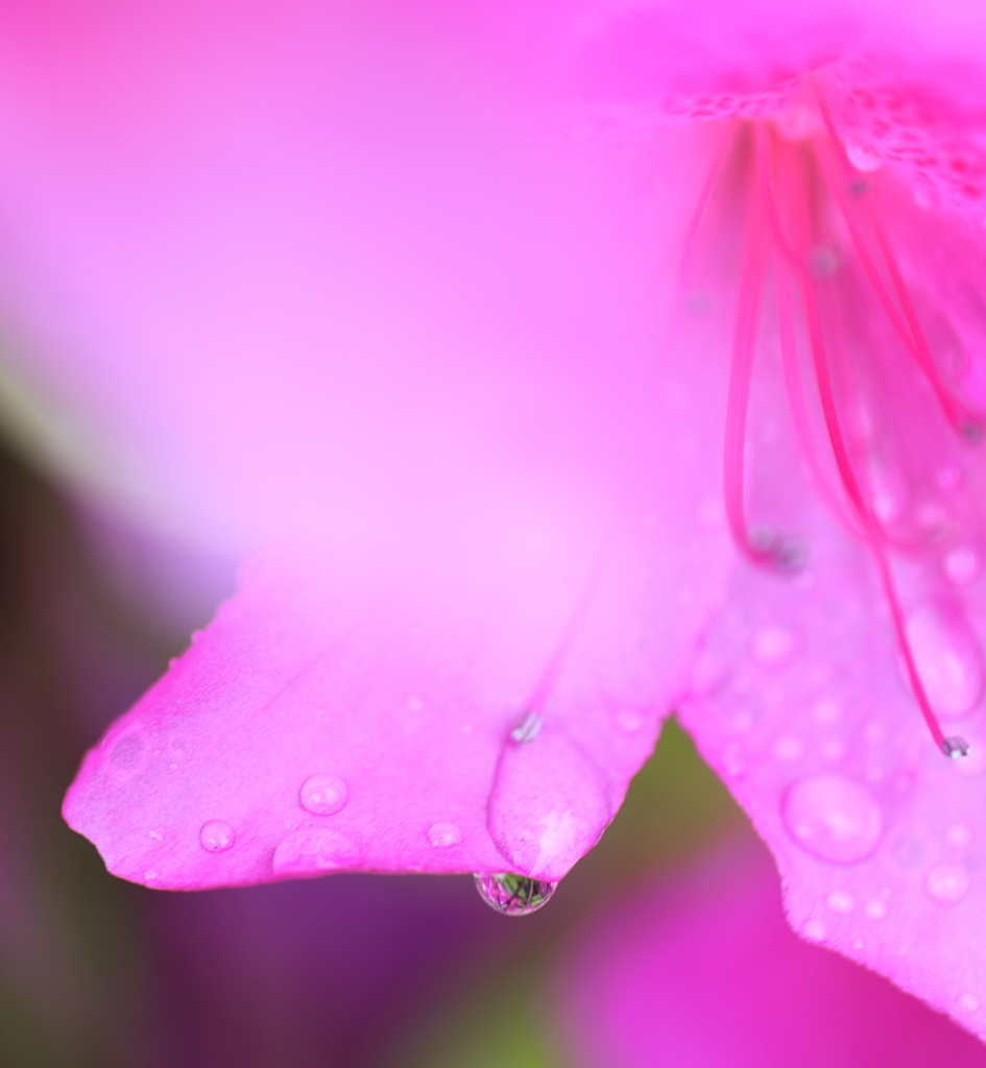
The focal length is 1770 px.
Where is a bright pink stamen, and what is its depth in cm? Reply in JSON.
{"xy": [821, 362], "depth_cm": 7.0}
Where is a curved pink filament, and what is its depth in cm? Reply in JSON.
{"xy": [859, 498], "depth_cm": 6.9}
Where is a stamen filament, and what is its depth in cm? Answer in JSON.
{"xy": [743, 384], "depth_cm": 7.1}
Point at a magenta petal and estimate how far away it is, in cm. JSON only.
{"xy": [385, 728], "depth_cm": 6.3}
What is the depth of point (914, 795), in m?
0.068
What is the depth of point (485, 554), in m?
0.068
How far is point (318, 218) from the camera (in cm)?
5.7
